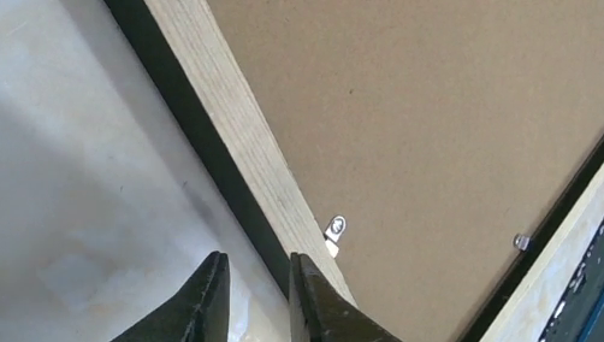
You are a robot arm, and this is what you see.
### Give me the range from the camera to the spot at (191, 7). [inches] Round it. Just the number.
5

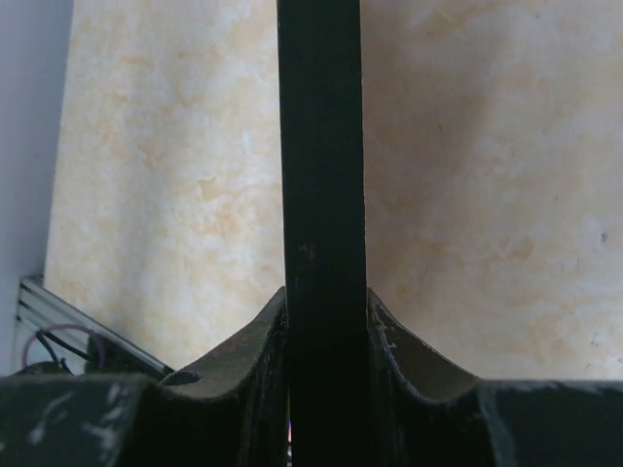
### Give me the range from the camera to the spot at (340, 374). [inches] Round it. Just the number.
5

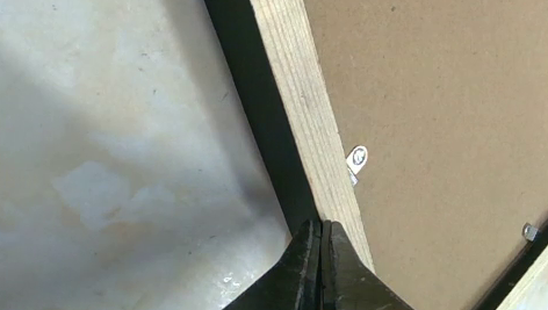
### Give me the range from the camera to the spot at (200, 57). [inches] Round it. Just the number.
5

